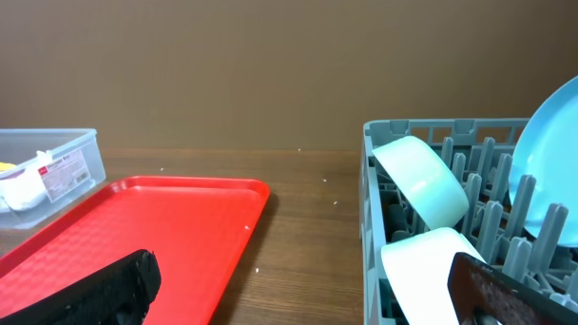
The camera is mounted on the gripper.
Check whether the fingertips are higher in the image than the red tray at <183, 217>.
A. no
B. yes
A

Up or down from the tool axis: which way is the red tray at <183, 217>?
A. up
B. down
B

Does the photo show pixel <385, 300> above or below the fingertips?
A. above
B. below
B

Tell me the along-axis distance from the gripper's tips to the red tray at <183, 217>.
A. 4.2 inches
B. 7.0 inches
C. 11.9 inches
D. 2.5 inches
C

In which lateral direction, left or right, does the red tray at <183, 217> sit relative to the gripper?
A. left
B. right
A

